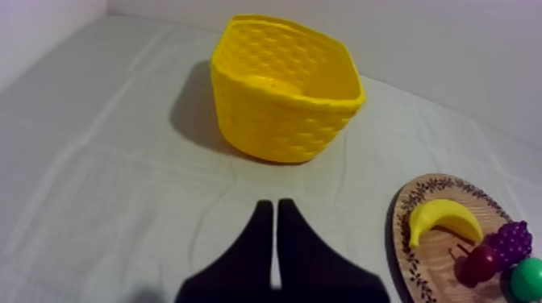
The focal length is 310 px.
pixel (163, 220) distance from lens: 30.4 centimetres.
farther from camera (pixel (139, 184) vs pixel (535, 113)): Pixel (535, 113).
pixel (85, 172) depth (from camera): 31.9 centimetres.
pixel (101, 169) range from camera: 32.9 centimetres.
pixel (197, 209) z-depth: 32.8 centimetres.
